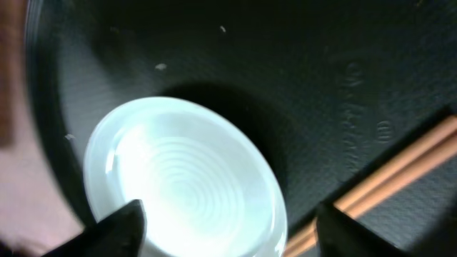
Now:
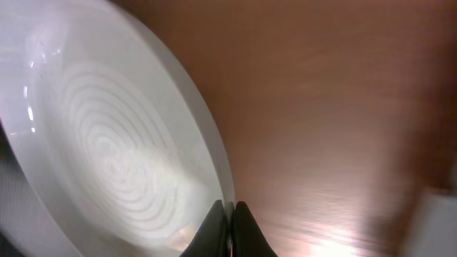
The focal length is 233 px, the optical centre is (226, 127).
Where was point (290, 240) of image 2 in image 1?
out of view
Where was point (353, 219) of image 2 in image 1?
out of view
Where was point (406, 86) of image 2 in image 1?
out of view
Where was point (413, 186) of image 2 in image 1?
out of view
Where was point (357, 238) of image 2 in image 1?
out of view
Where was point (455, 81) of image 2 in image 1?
out of view
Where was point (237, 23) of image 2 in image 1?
out of view
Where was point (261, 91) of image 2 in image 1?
out of view
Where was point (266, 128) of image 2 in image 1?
out of view
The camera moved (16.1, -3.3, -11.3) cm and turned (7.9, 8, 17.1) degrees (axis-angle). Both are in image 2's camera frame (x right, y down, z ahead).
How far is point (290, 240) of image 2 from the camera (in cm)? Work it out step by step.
Same point in image 1: out of view, so can't triangulate
Depth ~ 27.8 cm
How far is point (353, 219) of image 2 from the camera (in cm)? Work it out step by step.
Same point in image 1: out of view, so can't triangulate
Depth ~ 26.2 cm
